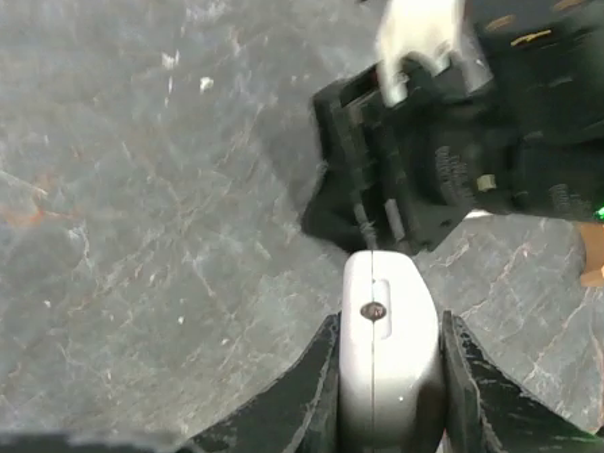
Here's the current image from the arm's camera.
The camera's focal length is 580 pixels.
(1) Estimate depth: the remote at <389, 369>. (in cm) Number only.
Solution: 10.1
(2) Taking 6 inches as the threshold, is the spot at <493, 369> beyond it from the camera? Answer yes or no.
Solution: No
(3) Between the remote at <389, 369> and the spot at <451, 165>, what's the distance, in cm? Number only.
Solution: 17.6
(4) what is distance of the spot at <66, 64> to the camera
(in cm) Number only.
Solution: 35.8
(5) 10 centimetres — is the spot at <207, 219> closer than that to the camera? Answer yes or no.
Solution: No
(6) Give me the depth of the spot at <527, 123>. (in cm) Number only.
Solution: 20.2
